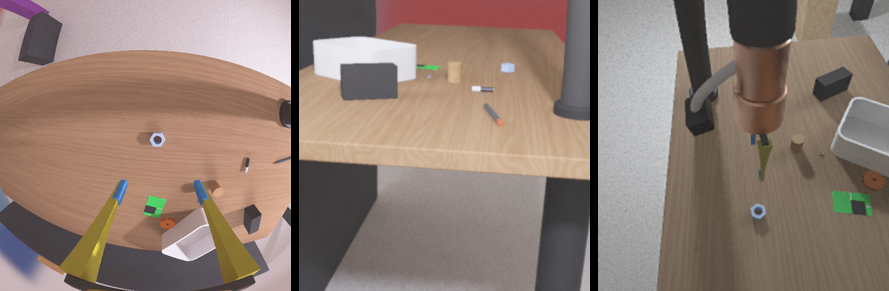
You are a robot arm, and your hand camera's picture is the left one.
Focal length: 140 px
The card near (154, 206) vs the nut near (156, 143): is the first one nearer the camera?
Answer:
No.
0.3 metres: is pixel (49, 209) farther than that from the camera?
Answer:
Yes.
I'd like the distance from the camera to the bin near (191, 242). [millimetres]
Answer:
429 millimetres.
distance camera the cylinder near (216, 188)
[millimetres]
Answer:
305 millimetres.
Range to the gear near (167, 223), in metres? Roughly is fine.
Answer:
0.40 metres.
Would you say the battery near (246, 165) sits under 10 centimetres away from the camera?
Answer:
No.
